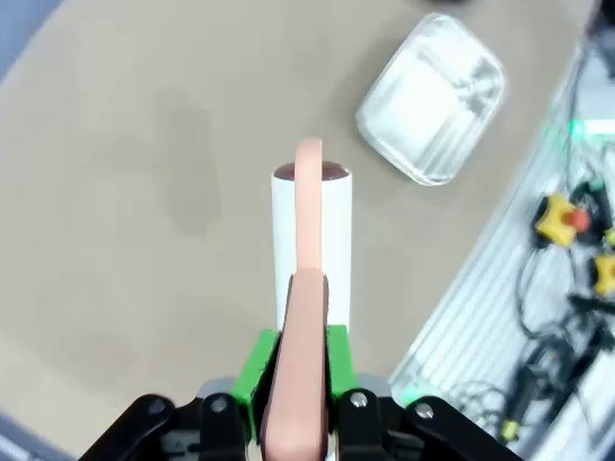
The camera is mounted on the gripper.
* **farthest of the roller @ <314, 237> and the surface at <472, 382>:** surface at <472, 382>
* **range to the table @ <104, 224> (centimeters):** 39.8
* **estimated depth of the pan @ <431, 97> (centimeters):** 47.6
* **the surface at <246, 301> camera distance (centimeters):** 44.3
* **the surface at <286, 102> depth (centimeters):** 43.4
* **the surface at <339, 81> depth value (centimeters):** 44.6
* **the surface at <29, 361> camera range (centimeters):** 38.5
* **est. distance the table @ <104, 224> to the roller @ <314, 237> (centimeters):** 30.8
